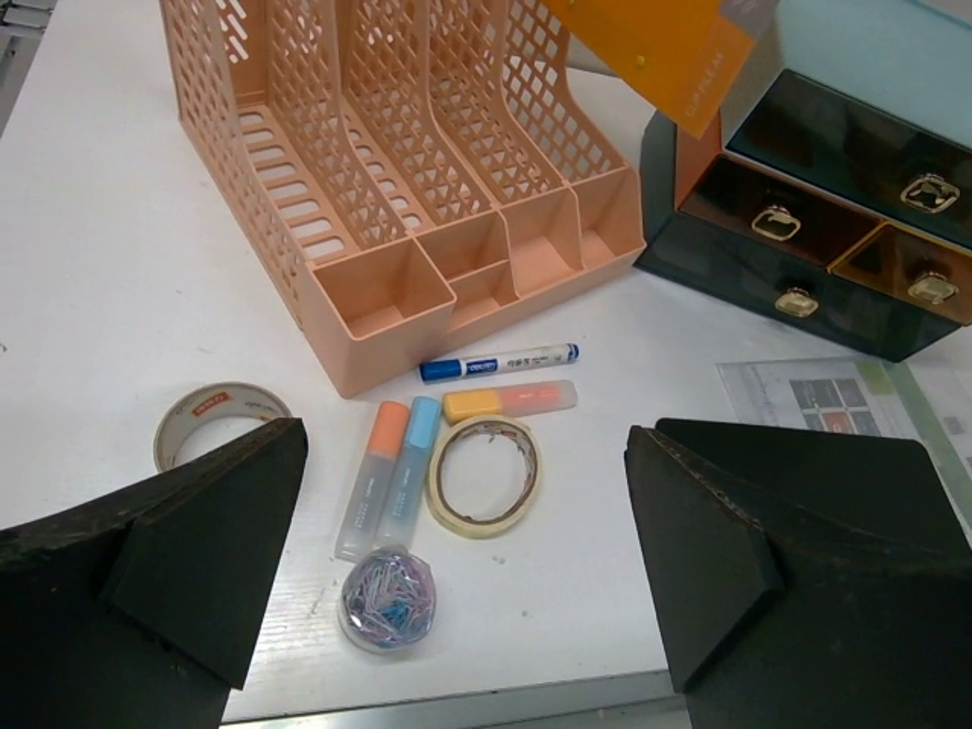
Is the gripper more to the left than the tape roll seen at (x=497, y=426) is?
Yes
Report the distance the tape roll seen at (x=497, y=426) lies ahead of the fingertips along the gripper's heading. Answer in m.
0.184
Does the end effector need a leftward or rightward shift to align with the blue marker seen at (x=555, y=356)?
right
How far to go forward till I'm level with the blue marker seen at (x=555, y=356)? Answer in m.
0.257
